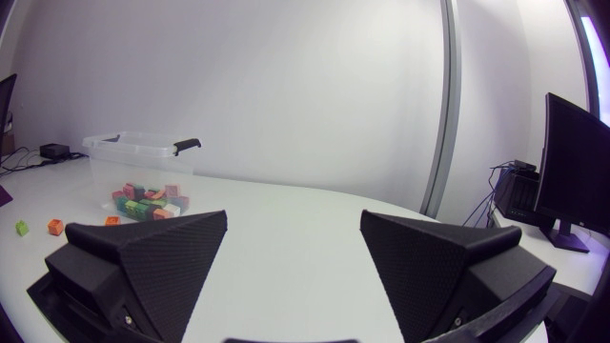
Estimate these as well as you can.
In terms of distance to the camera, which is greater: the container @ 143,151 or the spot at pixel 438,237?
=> the container @ 143,151
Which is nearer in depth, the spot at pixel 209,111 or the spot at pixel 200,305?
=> the spot at pixel 200,305
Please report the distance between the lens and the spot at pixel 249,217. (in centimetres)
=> 51.5 cm
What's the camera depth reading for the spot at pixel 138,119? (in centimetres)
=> 72.0 cm
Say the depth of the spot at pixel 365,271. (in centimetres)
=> 35.0 cm
